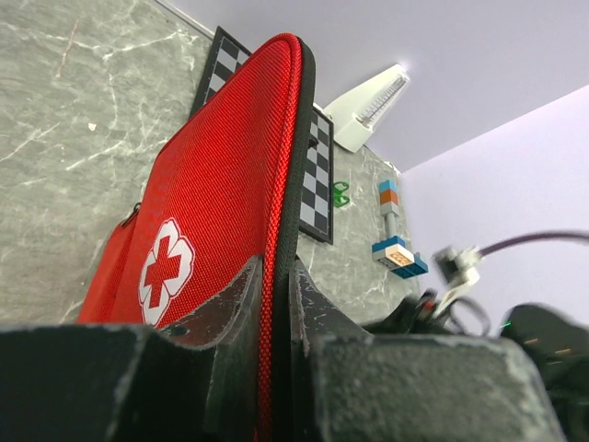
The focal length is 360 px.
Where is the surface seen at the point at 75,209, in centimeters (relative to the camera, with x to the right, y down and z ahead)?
(-23.2, -1.5, 38.1)

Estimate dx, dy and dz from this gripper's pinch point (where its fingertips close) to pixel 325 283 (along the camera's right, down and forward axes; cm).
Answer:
(6.3, 8.8, 49.0)

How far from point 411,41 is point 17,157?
689 millimetres

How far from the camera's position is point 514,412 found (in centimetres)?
2.9

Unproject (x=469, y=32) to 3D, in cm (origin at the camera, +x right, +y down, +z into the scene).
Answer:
(34.2, -37.0, 69.1)

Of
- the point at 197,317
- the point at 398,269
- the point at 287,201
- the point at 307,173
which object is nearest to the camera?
the point at 197,317

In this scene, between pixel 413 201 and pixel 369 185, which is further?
pixel 413 201

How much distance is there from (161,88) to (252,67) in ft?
1.275

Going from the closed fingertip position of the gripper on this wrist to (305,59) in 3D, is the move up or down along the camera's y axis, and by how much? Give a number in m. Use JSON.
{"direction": "up", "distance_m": 0.096}

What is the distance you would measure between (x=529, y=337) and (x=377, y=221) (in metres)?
0.582

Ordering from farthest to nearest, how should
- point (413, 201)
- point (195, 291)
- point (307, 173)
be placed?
1. point (413, 201)
2. point (307, 173)
3. point (195, 291)

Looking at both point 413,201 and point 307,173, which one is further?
point 413,201

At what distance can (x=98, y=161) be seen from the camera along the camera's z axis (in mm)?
417

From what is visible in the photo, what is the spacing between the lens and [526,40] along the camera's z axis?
0.701 m

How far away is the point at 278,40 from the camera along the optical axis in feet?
0.607

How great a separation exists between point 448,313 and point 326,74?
1.936ft

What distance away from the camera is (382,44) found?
2.352 feet

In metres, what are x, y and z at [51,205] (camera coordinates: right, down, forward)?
(-0.247, -0.018, 0.365)

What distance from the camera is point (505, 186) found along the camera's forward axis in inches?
33.45

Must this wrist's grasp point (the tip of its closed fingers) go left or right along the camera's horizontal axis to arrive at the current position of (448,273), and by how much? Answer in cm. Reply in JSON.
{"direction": "right", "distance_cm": 16.8}

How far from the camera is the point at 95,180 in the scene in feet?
1.334

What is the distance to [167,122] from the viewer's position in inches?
20.03

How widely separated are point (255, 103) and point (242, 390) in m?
0.137

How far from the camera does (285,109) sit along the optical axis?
158 millimetres

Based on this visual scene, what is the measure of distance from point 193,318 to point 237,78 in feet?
0.498

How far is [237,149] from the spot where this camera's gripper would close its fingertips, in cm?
6.5

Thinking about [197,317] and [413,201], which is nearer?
[197,317]
